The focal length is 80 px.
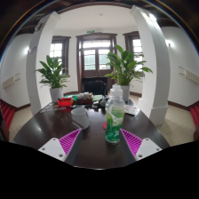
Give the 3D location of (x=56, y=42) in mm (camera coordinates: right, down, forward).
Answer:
(-1811, -2363, 2127)

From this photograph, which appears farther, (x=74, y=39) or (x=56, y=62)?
(x=74, y=39)

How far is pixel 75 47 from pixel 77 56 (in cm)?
44.4

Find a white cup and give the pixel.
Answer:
(81, 116)

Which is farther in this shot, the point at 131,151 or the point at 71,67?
the point at 71,67

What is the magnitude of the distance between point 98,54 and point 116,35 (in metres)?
1.253

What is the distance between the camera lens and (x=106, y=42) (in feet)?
9.219

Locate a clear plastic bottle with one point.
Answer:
[115, 114]

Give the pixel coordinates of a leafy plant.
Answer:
(124, 71)

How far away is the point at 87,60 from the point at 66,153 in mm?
3610

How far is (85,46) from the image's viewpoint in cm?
286.3

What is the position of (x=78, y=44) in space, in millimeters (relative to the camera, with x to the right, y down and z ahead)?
(-902, -2287, 2587)

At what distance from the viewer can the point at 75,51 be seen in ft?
8.895

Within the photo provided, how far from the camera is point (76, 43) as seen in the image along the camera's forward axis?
8.369 feet

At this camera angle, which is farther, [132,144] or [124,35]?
[124,35]

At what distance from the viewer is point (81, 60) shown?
3.080 m

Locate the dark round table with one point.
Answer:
[89, 149]

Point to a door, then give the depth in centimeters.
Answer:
[94, 58], 313.0 centimeters

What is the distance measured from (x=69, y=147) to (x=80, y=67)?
3427 mm

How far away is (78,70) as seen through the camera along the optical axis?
3050 millimetres

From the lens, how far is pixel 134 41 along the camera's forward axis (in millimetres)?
2338

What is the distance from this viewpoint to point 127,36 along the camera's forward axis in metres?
2.319
